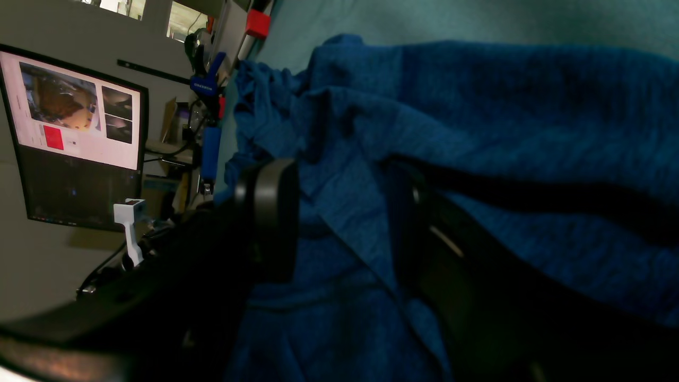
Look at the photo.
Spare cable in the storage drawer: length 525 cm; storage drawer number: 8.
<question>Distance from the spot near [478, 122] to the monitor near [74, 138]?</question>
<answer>Just about 96.1 cm.</answer>
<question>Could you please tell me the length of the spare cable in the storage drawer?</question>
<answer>The spare cable is 525 cm long.</answer>
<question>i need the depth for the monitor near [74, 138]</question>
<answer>72.9 cm, roughly.</answer>
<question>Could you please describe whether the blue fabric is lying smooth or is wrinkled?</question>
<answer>Wrinkled and bunched up</answer>
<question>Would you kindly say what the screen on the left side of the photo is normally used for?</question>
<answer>It is normally used for displaying images and information from a computer.</answer>
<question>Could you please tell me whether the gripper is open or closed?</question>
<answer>The gripper is open, with a gap between its two dark fingers.</answer>
